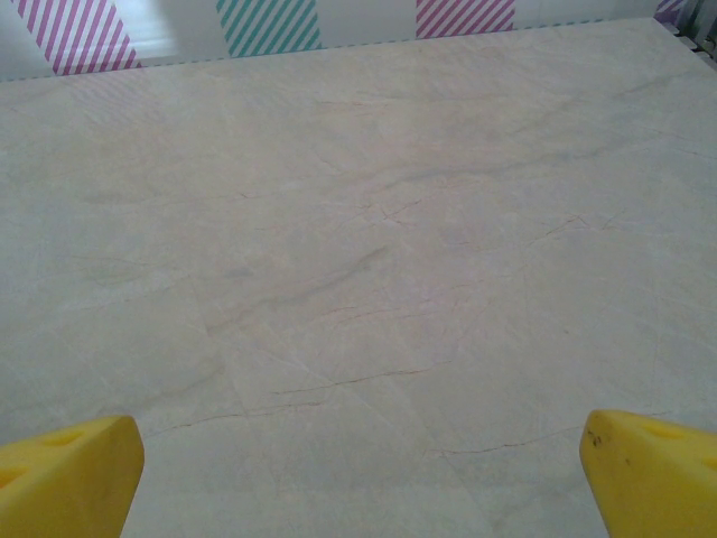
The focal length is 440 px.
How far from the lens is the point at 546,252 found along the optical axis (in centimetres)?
21.3

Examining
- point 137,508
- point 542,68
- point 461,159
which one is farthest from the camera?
point 542,68

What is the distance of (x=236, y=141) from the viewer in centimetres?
30.2

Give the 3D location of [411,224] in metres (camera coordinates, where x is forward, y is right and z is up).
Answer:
(0.233, 0.031, 0.024)

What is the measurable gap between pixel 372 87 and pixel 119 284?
22.6cm

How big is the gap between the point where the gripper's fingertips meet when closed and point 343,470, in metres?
0.073

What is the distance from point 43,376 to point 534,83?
34.8cm

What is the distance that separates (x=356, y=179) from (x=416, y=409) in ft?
0.475

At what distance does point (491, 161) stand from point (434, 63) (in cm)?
13.4

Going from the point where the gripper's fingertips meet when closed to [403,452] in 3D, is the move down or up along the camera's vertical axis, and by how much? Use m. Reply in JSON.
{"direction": "down", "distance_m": 0.030}

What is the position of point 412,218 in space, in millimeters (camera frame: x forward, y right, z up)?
(237, 32, 28)

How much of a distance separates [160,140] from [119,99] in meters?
0.088

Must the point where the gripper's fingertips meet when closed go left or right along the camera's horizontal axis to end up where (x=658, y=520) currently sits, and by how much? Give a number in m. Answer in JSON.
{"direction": "right", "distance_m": 0.048}

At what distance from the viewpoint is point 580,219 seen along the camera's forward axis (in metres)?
0.225

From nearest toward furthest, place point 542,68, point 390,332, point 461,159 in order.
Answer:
point 390,332
point 461,159
point 542,68

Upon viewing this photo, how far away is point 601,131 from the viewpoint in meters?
0.272

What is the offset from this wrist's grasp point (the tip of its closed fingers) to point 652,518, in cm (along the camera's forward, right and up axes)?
(-2.0, 4.8, -0.6)

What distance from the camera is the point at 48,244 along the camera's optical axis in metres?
0.249

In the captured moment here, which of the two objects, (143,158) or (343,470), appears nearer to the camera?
(343,470)

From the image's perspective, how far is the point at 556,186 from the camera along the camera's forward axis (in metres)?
0.243

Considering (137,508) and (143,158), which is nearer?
(137,508)

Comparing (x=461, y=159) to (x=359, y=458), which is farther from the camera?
(x=461, y=159)

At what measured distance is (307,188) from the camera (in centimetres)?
26.1

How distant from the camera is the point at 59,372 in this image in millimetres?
193

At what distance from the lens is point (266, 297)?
21.1 centimetres

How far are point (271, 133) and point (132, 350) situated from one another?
17.4 centimetres

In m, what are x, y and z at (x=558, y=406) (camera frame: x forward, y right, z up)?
(0.164, 0.077, -0.051)
